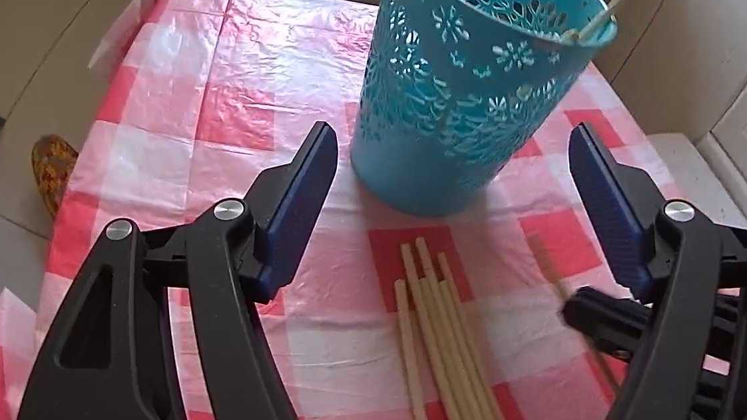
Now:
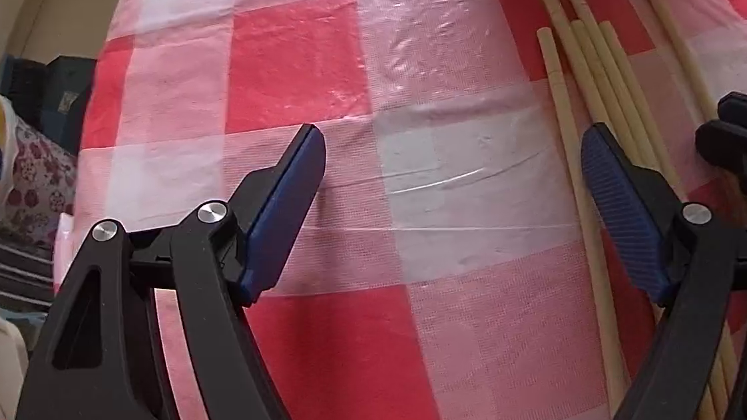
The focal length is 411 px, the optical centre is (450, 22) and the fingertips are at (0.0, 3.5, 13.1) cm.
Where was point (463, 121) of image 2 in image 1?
[342, 330]
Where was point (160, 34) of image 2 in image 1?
[123, 207]
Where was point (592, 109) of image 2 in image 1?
[425, 335]
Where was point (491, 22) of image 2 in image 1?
[366, 270]
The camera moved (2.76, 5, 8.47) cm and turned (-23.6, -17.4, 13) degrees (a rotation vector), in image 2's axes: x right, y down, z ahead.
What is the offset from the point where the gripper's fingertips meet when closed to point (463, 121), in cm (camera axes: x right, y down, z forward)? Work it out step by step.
In image 1: (342, 330)
Lens distortion: too large to triangulate
Depth: about 13.6 cm
Right of the camera = (x - centre x) * depth / focal length = (463 - 450) * 13.6 / 411 = 0.4 cm
Down from the camera = (y - centre y) * depth / focal length = (121 - 22) * 13.6 / 411 = 3.3 cm
From the fingertips = (right, down, depth) - fingertips = (0.4, 3.3, 13.6) - (0.0, 3.5, 13.1) = (0.4, -0.2, 0.5) cm
Between the fingers? maybe
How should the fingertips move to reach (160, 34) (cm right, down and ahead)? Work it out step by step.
In image 1: (123, 207)
Lens distortion: too large to triangulate
Depth: about 15.5 cm
Right of the camera: about -13.3 cm
Down from the camera: about 0.5 cm
From the fingertips = (right, down, depth) - fingertips = (-13.3, 0.5, 15.5) - (0.0, 3.5, 13.1) = (-13.3, -3.0, 2.4) cm
Between the fingers? no
